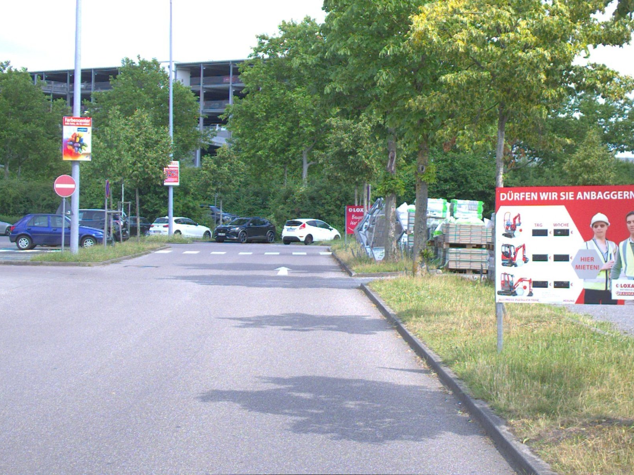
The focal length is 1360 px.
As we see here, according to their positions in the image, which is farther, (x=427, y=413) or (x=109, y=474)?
(x=427, y=413)

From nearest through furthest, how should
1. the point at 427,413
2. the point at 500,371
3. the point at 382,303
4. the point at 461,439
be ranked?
the point at 461,439 < the point at 427,413 < the point at 500,371 < the point at 382,303

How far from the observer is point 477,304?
1965 cm

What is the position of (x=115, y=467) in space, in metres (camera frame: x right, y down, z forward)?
(-1.19, 1.35, 8.03)

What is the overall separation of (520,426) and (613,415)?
667 millimetres

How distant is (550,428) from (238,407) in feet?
9.05

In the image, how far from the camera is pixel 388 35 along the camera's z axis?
25.6 metres

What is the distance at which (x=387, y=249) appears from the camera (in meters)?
34.8

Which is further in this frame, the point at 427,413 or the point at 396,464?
the point at 427,413

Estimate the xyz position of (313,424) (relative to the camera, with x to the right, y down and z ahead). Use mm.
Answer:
(-26, 1333, 9756)

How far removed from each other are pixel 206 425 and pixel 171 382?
2.46m

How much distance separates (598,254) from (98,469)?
5191 mm

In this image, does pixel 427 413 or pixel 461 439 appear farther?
pixel 427 413

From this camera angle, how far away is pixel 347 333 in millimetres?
17309

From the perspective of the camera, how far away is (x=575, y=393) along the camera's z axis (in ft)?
33.2

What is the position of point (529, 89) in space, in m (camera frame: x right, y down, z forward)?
(2.40, -1.66, 15.29)

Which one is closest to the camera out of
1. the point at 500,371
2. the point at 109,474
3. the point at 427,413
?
the point at 109,474

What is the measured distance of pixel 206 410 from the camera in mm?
10394

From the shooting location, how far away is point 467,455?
28.6 feet

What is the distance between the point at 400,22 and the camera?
26.1 metres

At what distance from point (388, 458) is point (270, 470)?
2.63 ft

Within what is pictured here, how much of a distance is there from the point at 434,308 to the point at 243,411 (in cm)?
892

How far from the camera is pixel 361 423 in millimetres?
9883
